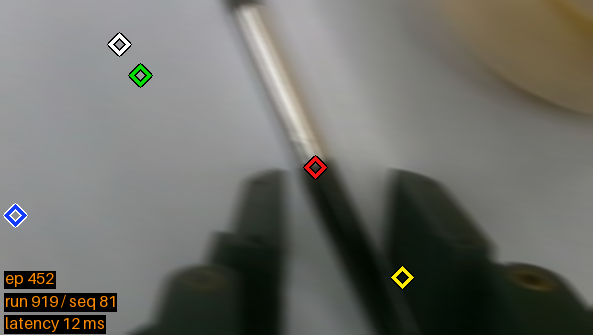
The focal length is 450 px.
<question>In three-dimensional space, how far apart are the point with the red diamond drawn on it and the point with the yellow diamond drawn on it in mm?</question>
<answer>38 mm</answer>
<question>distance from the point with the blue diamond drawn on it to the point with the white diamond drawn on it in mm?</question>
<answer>52 mm</answer>
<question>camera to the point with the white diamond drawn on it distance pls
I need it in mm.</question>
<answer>119 mm</answer>
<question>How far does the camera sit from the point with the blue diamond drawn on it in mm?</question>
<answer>116 mm</answer>
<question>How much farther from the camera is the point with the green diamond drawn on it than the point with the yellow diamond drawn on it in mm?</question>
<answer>33 mm</answer>
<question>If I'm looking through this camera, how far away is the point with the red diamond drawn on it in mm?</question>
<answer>113 mm</answer>
